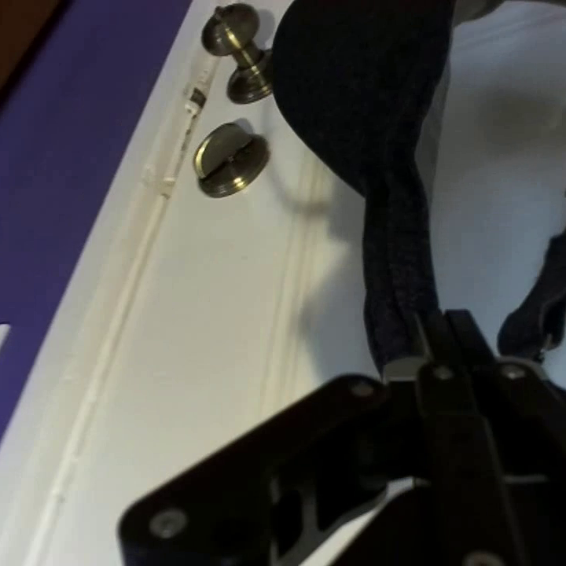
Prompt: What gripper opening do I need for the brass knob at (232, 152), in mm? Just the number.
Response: 58

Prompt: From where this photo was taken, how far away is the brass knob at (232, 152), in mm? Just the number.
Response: 444

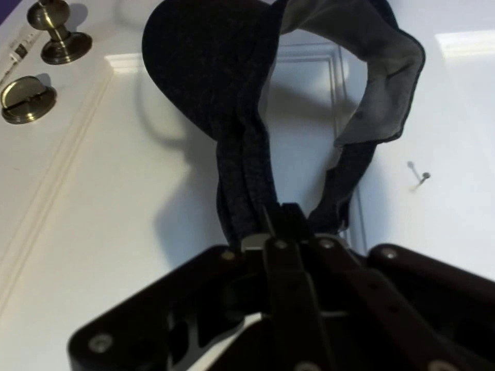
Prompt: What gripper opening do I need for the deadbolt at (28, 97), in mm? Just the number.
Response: 61

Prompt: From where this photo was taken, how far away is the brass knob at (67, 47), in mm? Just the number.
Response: 498

